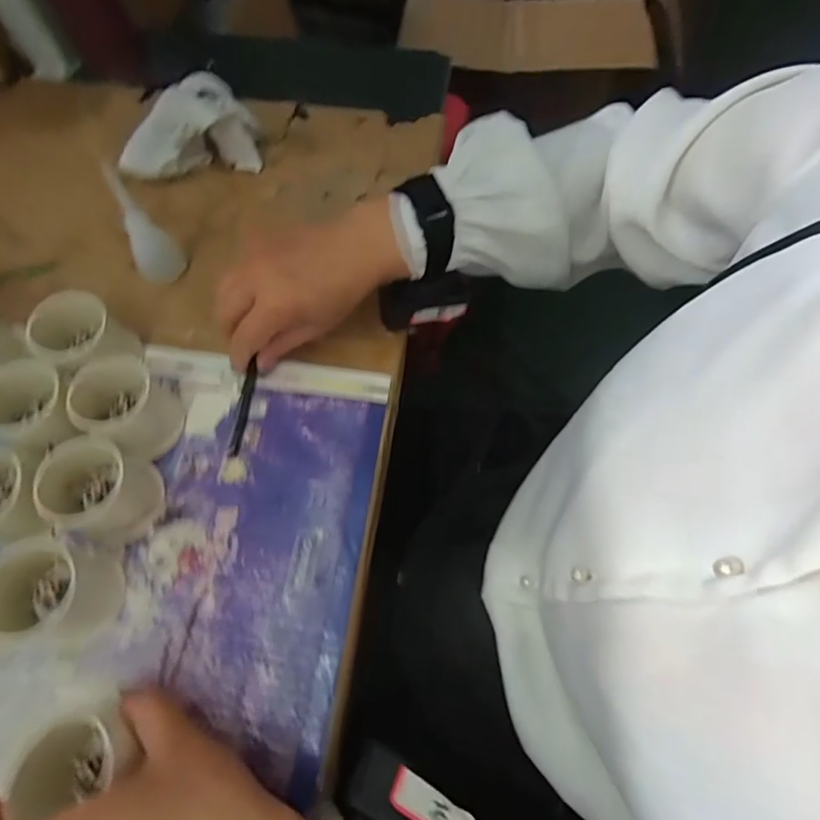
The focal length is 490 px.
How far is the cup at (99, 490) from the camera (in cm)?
31.4
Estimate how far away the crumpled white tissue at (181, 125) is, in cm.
44.5
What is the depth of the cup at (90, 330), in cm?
35.6
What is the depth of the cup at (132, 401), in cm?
33.6
